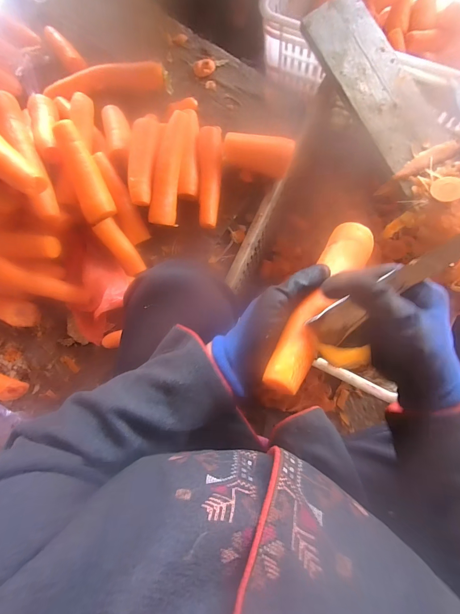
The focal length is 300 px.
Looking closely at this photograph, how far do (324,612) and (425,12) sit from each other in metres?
1.028

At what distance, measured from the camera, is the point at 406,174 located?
0.463m

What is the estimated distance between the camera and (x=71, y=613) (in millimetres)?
139

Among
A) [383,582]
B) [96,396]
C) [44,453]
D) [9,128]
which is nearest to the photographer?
[383,582]

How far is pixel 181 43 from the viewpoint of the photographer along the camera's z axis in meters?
0.531

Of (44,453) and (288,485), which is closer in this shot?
(288,485)

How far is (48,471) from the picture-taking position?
23.5 centimetres

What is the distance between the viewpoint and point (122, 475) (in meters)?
0.215

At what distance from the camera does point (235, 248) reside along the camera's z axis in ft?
1.704

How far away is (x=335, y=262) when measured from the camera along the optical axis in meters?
0.314

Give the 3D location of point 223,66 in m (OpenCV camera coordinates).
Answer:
(-0.012, -0.425, 0.524)

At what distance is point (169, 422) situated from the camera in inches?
10.66

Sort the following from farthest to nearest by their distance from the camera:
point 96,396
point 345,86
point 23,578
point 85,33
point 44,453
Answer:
point 85,33 → point 345,86 → point 96,396 → point 44,453 → point 23,578

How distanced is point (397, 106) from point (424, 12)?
0.411m

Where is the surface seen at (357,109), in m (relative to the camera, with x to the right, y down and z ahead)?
(0.204, -0.317, 0.477)

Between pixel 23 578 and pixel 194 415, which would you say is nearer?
pixel 23 578

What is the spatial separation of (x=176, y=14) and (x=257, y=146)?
24.46 inches

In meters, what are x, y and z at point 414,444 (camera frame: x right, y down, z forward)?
(0.172, 0.128, 0.276)

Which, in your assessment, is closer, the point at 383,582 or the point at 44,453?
the point at 383,582

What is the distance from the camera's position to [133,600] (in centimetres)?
13.6

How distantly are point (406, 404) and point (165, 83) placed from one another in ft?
1.976

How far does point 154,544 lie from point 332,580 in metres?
0.111

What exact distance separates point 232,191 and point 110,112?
24.8 centimetres
